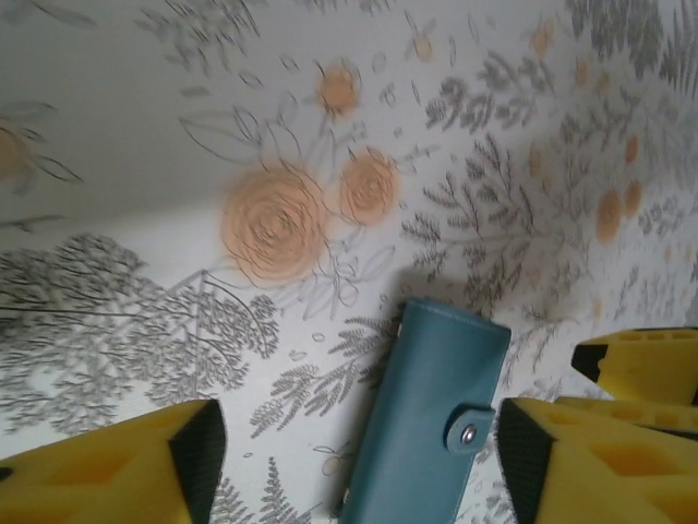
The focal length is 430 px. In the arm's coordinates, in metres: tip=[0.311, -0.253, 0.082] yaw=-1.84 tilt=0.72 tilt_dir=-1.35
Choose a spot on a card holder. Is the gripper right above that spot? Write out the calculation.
Card holder: at (432, 415)
Going straight down, the gripper lands at: (241, 344)
Gap right in the image ≈ 0.074 m
Gap up in the image ≈ -0.042 m
Image right, in the arm's axes = (cos(yaw), sin(yaw)) = (cos(-1.84), sin(-1.84)) = (-0.266, -0.964)
Image up, in the arm's axes = (-sin(yaw), cos(yaw)) = (0.964, -0.266)
Move = gap right * image right + gap up * image up = 0.074 * (-0.266, -0.964) + (-0.042) * (0.964, -0.266) = (-0.060, -0.060) m
New position = tip + move = (0.311, -0.253) + (-0.060, -0.060) = (0.251, -0.313) m
Length of the move = sqrt((-0.060)^2 + (-0.060)^2) = 0.085 m
Lined up (within 0.02 m)? 0.085 >= 0.02, so no
